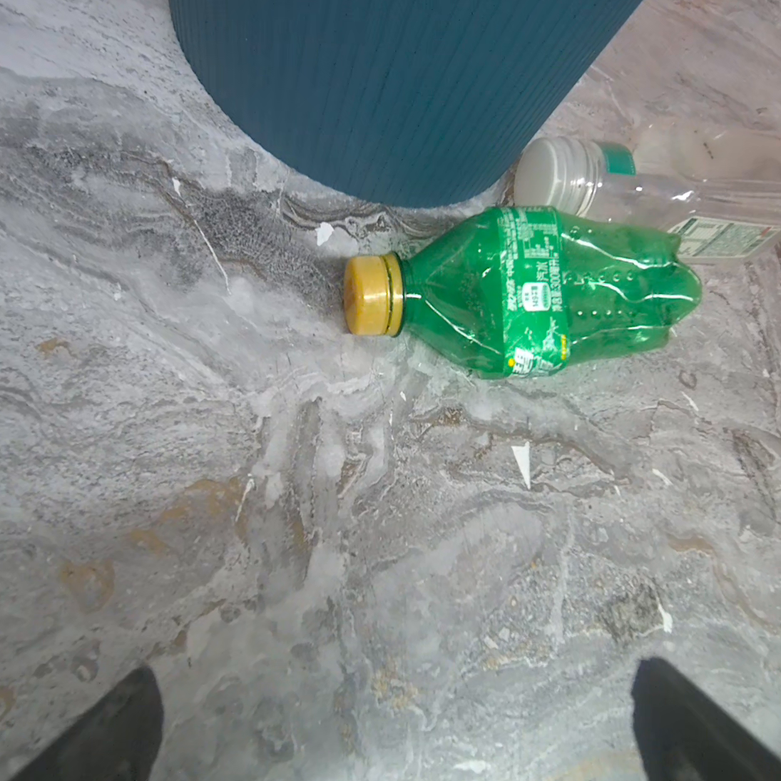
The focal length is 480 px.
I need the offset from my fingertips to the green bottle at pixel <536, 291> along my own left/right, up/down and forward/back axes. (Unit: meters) The TCP reaches the green bottle at pixel <536, 291> after a tool-frame translation of 0.061 m right, 0.041 m up and 0.139 m forward.
